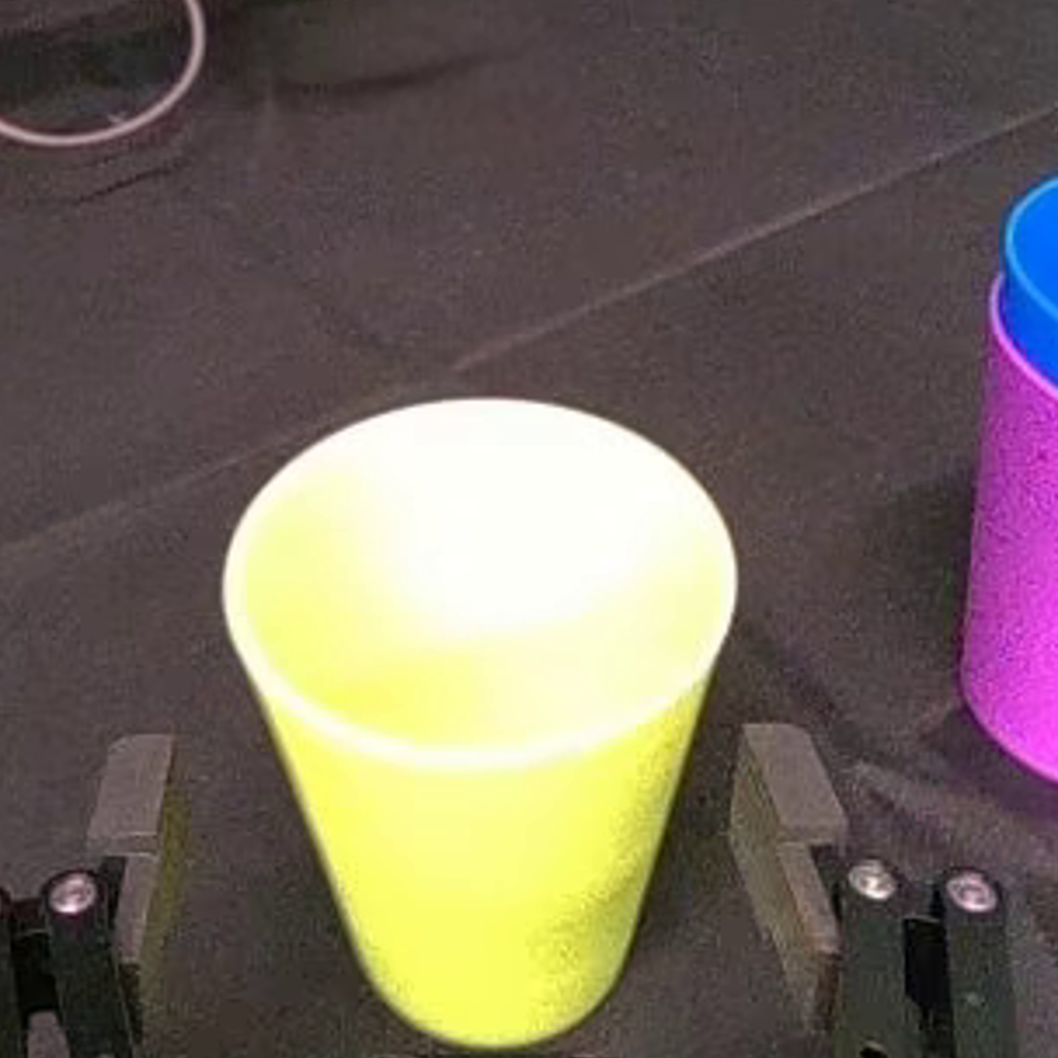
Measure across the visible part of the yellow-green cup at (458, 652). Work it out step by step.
Physical size ~ 8.9 cm
Edges: (362, 966), (536, 404)
Size in the image = sqrt((536 - 362)**2 + (966 - 404)**2) = 588 px
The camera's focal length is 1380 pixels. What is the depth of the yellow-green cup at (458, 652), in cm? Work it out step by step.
Distance from the camera = focal length * physical size / size in the image = 1380 * 8.9 / 588 = 20.9 cm
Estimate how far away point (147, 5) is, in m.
0.546
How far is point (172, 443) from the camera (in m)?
0.326
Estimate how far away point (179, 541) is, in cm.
29.8
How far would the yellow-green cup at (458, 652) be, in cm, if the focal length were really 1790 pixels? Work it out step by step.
Distance from the camera = focal length * physical size / size in the image = 1790 * 8.9 / 588 = 27.1 cm
